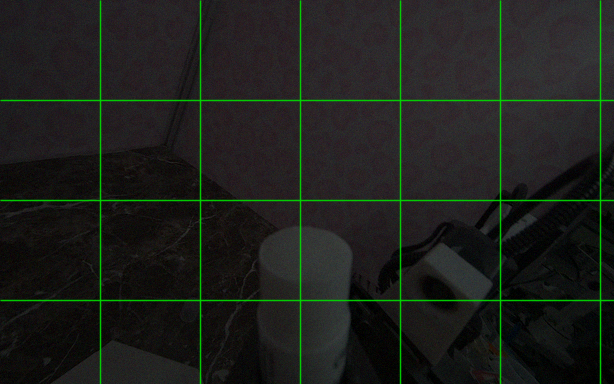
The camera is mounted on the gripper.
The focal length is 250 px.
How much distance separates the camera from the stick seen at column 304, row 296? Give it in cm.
5.6
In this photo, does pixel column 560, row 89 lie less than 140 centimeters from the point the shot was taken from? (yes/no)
Yes.
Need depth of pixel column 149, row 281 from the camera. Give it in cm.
40.4
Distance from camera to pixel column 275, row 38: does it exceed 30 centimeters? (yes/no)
Yes.
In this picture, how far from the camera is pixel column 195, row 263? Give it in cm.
48.1
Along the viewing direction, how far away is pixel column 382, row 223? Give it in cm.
72.8
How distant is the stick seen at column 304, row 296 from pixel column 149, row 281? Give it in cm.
45.0
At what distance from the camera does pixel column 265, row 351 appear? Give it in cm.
6.3
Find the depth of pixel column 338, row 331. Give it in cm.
6.3
